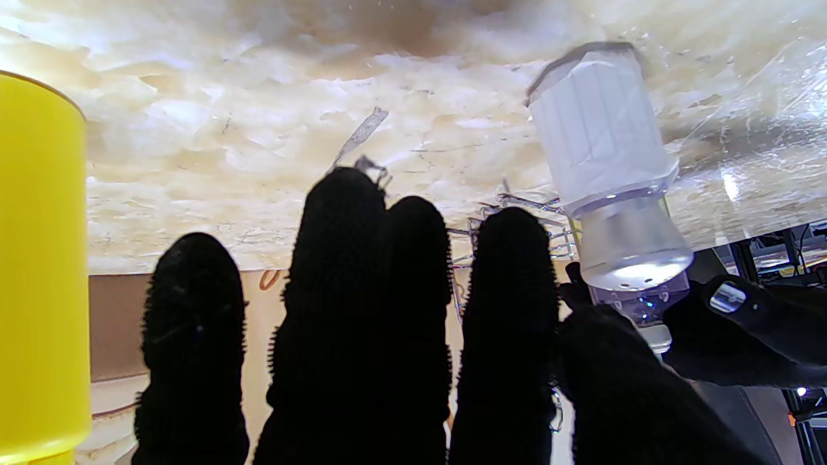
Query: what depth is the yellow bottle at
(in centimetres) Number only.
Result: 11.8
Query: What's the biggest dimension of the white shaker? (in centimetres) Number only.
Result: 9.8
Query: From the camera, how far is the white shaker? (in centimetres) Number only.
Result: 15.2
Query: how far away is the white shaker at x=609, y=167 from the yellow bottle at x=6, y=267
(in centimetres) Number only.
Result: 19.6
